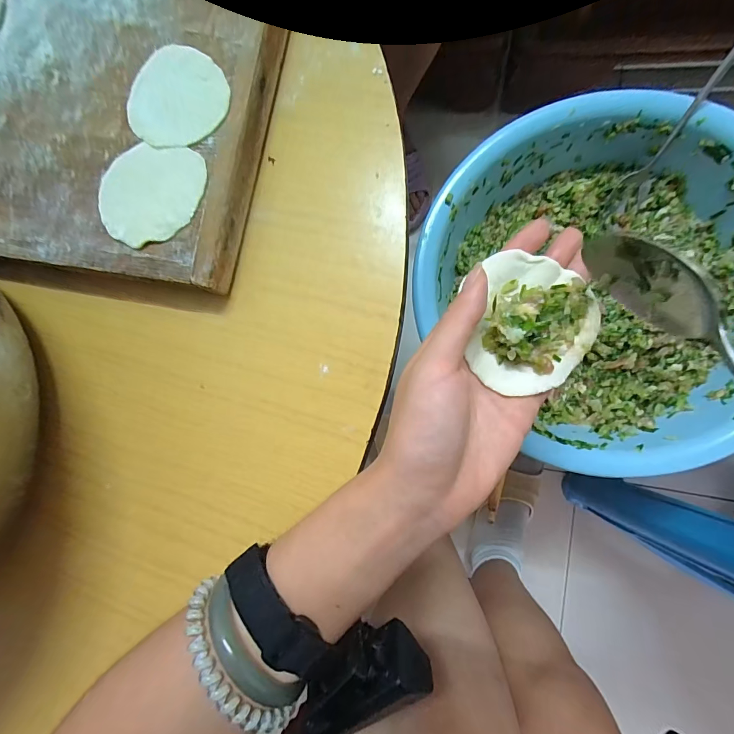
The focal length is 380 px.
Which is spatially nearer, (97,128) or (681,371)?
(97,128)

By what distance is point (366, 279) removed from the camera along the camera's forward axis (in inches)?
9.78

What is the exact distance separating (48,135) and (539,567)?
34.73 inches

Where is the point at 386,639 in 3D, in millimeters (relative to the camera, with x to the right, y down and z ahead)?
(11, 147, 202)

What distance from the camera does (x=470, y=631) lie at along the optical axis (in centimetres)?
29.9

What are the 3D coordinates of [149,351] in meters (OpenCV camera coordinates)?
(-0.159, -0.011, 0.274)

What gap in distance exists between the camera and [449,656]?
0.273m

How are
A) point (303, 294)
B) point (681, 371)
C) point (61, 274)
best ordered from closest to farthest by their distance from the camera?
point (303, 294) → point (61, 274) → point (681, 371)

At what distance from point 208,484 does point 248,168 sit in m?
0.218

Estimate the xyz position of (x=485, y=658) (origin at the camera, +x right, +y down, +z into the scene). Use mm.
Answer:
(90, 220, 283)

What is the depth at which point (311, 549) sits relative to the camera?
0.623 feet

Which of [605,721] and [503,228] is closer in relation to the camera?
[605,721]

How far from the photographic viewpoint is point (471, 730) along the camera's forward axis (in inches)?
8.95

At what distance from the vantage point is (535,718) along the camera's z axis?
0.863 feet

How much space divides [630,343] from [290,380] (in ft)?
1.122

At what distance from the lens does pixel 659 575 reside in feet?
1.932

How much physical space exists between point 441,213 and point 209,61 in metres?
0.218

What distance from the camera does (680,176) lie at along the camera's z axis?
0.368 m

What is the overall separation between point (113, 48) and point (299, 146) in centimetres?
14.5

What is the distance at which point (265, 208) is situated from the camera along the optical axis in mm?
266

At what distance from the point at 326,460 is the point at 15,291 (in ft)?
0.919

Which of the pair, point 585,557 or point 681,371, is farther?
point 585,557

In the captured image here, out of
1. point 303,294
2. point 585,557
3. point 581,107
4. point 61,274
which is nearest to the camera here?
point 303,294
